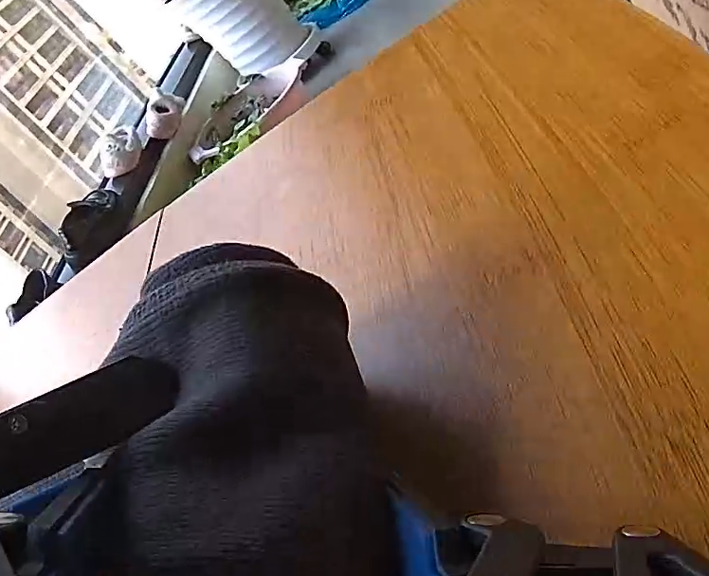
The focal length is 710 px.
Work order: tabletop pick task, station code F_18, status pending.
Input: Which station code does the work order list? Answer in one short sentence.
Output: The work order lists station code F_18.
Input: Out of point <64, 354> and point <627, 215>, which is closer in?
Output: point <627, 215>
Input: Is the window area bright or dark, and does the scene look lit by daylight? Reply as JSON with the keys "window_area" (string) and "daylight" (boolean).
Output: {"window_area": "bright", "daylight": true}
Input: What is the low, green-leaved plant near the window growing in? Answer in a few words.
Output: In a round, pale pot
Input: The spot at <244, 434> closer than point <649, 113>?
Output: yes
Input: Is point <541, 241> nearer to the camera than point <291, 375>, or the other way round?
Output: point <291, 375>
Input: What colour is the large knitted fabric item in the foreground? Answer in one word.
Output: Black
